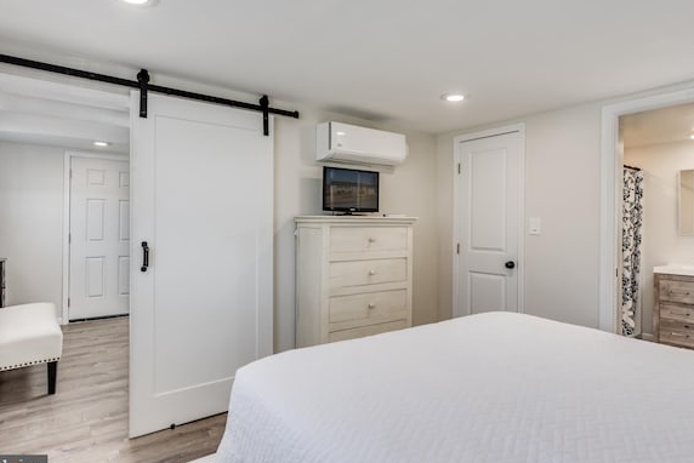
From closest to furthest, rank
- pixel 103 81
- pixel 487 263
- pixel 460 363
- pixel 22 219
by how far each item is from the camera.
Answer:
pixel 460 363 → pixel 103 81 → pixel 487 263 → pixel 22 219

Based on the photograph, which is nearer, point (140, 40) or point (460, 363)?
point (460, 363)

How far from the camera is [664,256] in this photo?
4.14 meters

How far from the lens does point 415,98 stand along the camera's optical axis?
2.90 meters

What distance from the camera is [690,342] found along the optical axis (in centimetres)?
359

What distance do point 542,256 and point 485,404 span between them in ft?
7.59

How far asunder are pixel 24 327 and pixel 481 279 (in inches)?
144

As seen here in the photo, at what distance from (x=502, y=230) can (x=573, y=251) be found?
23.8 inches

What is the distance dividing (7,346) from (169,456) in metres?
1.54

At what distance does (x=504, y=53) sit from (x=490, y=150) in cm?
154

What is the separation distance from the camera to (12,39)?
2.01 m

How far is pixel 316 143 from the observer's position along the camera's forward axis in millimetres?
3179

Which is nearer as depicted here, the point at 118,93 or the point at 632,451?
the point at 632,451

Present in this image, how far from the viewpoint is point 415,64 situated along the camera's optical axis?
2258mm

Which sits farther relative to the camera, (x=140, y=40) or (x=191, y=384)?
(x=191, y=384)

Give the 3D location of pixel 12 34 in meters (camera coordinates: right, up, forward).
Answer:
(-1.61, 0.95, 1.96)

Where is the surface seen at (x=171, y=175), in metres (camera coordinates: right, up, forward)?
(-1.10, 0.36, 2.56)

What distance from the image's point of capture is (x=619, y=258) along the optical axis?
2.83 metres

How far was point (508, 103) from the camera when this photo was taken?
2950 millimetres

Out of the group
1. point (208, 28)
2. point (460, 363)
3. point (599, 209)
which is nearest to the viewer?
point (460, 363)

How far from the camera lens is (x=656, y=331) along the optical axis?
3.79 metres

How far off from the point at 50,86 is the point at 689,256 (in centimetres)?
537

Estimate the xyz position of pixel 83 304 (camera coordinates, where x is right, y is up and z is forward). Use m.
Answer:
(-3.40, -0.94, 5.30)
